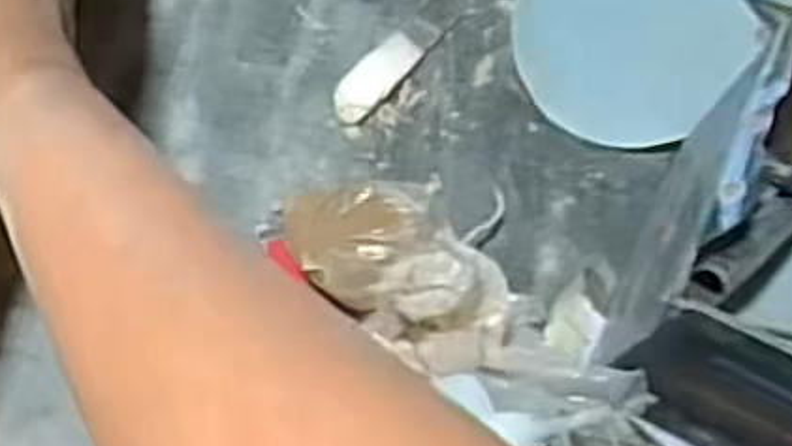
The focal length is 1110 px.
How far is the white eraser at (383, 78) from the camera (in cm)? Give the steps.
Edge pixels: (335, 116), (413, 39)
True size ~ 5.3 cm
Size in pixels = sqrt((413 - 335)**2 + (116 - 39)**2) = 110 px
Distance from the camera = focal length * true size / size in pixels = 1110 * 5.3 / 110 = 53.5 cm
